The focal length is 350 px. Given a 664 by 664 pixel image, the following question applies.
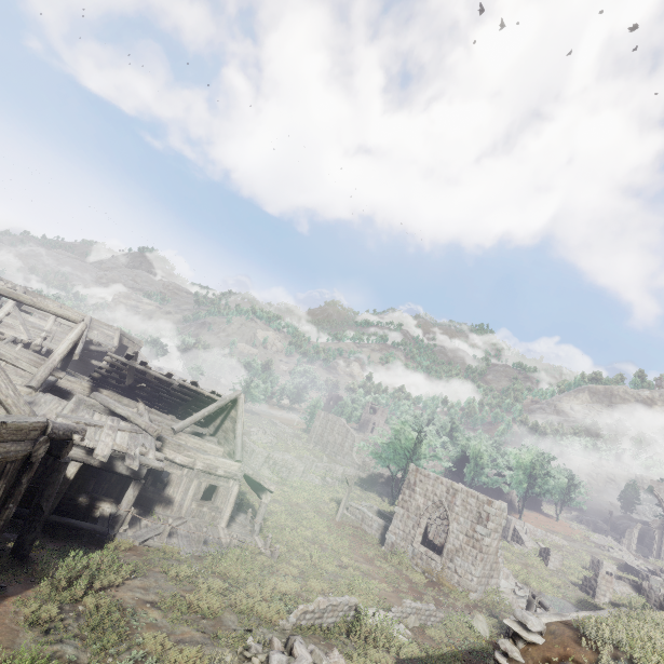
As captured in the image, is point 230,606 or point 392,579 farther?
point 392,579

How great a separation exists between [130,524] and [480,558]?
1784cm

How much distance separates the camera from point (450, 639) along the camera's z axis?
12540 mm

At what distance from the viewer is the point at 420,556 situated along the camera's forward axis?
21.1m

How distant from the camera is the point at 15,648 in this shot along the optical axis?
19.3 ft

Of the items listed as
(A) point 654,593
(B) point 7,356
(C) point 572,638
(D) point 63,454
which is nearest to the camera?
(C) point 572,638

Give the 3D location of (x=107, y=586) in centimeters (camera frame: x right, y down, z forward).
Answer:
(-603, 688, 923)

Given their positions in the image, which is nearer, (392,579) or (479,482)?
(392,579)

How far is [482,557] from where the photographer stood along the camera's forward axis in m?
19.0

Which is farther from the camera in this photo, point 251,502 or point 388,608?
point 251,502

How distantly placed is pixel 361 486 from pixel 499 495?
1053 inches

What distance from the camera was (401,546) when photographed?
22.1 metres

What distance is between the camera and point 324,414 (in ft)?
199

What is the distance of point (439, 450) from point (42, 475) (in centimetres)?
3411

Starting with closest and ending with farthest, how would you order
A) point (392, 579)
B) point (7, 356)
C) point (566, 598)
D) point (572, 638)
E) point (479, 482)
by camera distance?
point (572, 638) < point (7, 356) < point (392, 579) < point (566, 598) < point (479, 482)

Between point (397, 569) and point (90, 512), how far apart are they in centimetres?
1636

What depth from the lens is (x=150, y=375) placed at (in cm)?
2063

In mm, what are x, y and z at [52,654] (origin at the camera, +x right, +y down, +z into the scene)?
(-4986, 5782, 6116)

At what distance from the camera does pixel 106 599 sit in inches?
328

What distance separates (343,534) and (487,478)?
30.9 meters

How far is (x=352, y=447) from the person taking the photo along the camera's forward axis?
5218 cm

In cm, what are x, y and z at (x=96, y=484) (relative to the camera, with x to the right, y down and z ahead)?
(-978, 639, 1431)

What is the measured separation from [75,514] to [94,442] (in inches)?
169
